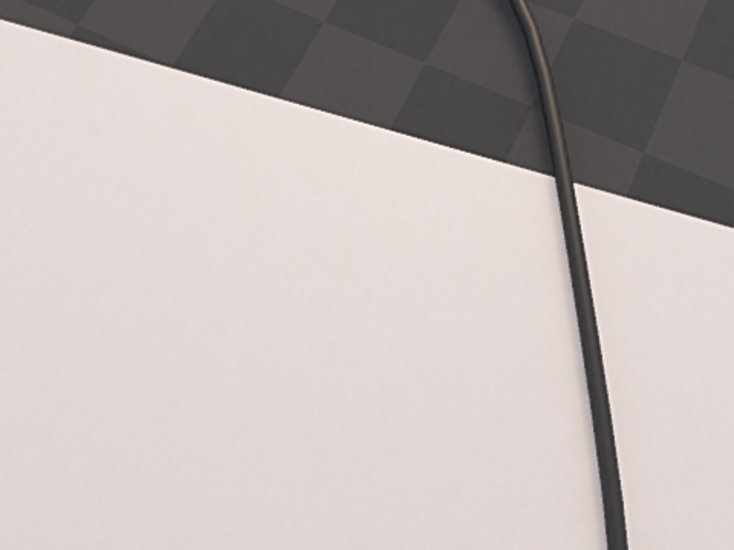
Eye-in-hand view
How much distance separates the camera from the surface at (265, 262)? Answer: about 8.4 inches
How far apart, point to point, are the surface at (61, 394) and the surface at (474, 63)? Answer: about 6.6 inches
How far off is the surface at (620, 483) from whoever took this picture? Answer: about 7.5 inches
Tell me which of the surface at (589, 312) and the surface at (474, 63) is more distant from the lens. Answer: the surface at (474, 63)
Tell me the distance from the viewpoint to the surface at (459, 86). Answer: about 9.3 inches
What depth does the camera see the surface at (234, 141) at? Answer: about 8.9 inches
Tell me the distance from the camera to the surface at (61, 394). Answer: about 7.9 inches
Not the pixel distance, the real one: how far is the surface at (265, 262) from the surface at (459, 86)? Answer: about 3.5 inches
